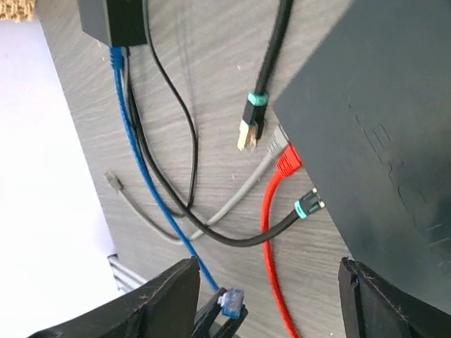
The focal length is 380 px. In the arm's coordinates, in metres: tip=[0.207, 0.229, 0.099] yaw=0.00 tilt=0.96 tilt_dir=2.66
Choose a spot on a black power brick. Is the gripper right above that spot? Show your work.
Black power brick: pixel (111, 14)
Spot straight below the gripper: (366, 225)
Gap right in the picture ≈ -0.260 m
Gap up in the picture ≈ 0.092 m
Picture right, in the arm's axes = (cos(yaw), sin(yaw)) = (cos(0.00), sin(0.00)) = (1.000, 0.000)
Picture up, in the arm's axes = (-sin(yaw), cos(yaw)) = (0.000, 1.000)
Move = gap right * picture right + gap up * picture up = -0.260 * (1.000, 0.000) + 0.092 * (0.000, 1.000) = (-0.260, 0.092) m
Goal = tip + move = (0.207, 0.229) + (-0.260, 0.092) = (-0.053, 0.321) m
Distance to move = sqrt((-0.260)^2 + 0.092^2) = 0.276 m
Lined up (within 0.02 m)? 0.276 >= 0.02, so no
